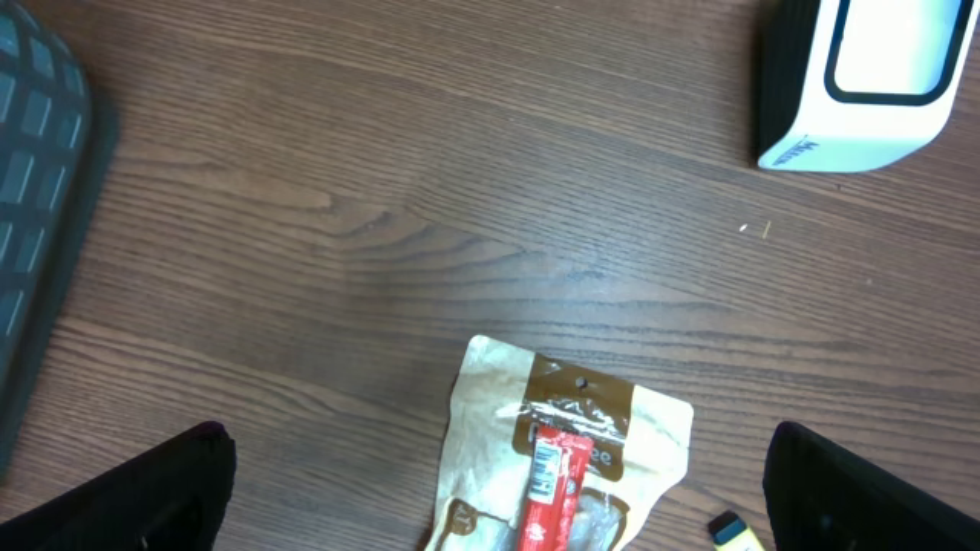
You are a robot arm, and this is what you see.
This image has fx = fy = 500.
- Estimate how much forward motion is left before the fingertips draw even with the yellow highlighter at (732, 530). [cm] Leave out the unit.
= 14.8
- Do I correct left or right to get aligned with the snack bag at (522, 392)?
= right
- Please report the left/right offset of the yellow highlighter at (732, 530) from the gripper. [cm]
= 15.8 to the right
- In the wrist cam view, is the yellow highlighter at (732, 530) up or down from where the gripper points, and by how much in cm?
= 22.1 down
- what is distance of the snack bag at (522, 392) to the camera
[cm] Leave out the unit.
= 31.7
